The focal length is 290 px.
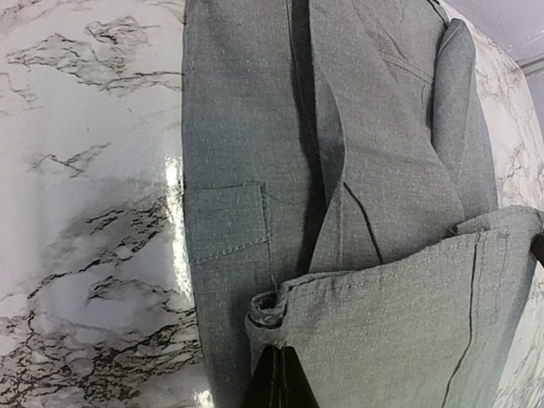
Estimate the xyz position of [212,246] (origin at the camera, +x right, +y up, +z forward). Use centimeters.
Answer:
(-2.6, -1.5, 11.2)

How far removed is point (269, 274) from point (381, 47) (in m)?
0.154

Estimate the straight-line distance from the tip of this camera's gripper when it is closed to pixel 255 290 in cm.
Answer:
3.2

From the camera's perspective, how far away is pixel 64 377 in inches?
3.16

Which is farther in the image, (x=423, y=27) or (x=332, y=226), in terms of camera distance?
(x=423, y=27)

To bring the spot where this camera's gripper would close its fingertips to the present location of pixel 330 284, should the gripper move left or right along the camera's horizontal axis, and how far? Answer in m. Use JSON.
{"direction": "right", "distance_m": 0.021}

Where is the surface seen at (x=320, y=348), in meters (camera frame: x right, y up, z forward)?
(0.019, -0.062, 0.117)

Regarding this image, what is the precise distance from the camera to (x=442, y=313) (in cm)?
14.8

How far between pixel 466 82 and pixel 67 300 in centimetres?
27.5

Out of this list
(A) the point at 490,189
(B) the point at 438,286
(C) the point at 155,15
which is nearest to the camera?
(C) the point at 155,15

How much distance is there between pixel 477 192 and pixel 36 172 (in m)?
0.265

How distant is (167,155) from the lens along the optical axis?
4.28 inches

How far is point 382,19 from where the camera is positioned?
15.8 cm

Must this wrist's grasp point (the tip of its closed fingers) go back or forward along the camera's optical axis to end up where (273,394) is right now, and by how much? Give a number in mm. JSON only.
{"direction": "back", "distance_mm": 28}

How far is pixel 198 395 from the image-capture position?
0.338ft

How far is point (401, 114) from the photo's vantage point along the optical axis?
136 millimetres

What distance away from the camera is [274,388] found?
0.220 ft

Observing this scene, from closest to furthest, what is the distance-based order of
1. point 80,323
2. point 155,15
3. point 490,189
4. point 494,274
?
point 80,323, point 155,15, point 494,274, point 490,189

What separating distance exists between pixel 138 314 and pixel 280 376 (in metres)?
0.061

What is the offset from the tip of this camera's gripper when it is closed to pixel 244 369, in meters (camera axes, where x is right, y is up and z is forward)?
(-0.015, -0.016, 0.019)

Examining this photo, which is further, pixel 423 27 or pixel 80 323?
pixel 423 27

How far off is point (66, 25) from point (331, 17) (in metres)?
0.133

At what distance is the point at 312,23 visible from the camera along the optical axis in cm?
12.2

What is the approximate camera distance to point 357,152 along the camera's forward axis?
125 millimetres

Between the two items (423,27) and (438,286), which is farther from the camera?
(423,27)

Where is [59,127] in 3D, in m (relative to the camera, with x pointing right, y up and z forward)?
(-0.088, 0.033, 0.090)

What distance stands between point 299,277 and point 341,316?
0.027 metres
